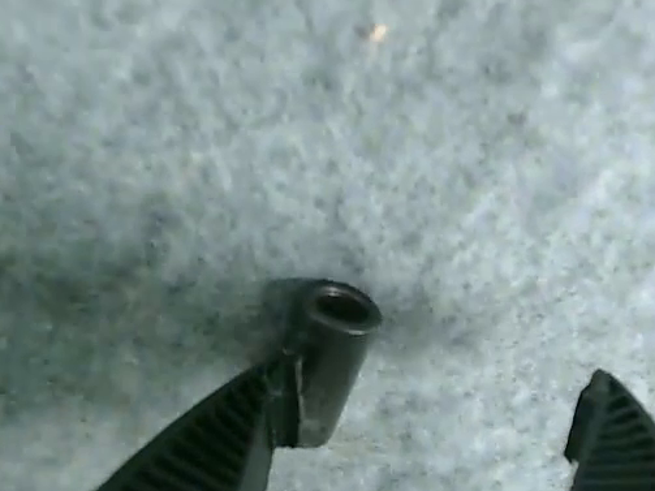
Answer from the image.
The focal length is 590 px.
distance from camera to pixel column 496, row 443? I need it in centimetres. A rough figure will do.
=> 15
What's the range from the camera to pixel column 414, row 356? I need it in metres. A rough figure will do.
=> 0.14
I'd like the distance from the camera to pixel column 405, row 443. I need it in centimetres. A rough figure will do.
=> 15
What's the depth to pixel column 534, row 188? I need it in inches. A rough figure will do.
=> 5
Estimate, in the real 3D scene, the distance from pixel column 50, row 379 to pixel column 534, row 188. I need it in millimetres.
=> 111
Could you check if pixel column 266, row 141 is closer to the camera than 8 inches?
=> yes
